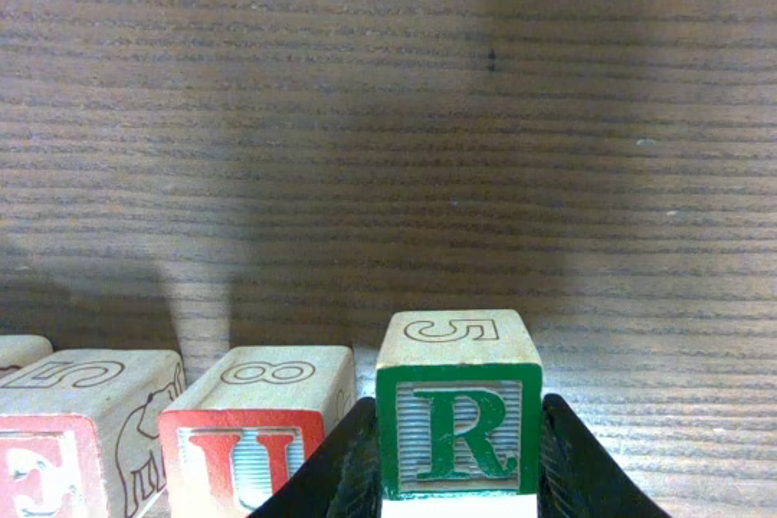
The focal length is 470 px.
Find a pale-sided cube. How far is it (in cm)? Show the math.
Position in the image: (461, 364)
Endpoints: (377, 405), (540, 405)
Apparent size = 540 - 377 = 163 px
Physical size ≈ 2.9 cm
Distance from the camera = focal length · physical size / apparent size = 470 · 2.9 / 163 = 8.4 cm
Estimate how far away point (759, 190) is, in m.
0.107
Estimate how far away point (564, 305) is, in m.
0.112
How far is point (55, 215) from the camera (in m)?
0.105
